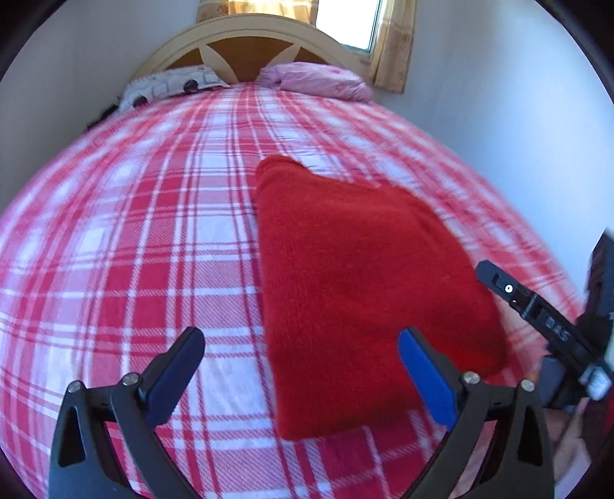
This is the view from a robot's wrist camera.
The distance separating the red-and-white checked bed at pixel (134,238) and the point at (111,163) is roughly 28.4 centimeters.
Between the red-and-white checked bed at pixel (134,238) and the point at (345,307), the one closer to the camera is the point at (345,307).
The depth at the point at (427,397) is 7.1 centimeters.
From where the picture was taken, the point at (251,337) is about 17.0 centimeters away.
The photo places the point at (437,85) at a depth of 135.2 centimeters.
Measured from the camera, the closer of the point at (369,140) and the point at (111,163) is the point at (111,163).
Along the camera's viewing axis, the point at (328,411) is 11.4 centimeters out.
The vector from the point at (328,411) to the point at (345,307) has a length of 6.5 centimeters.
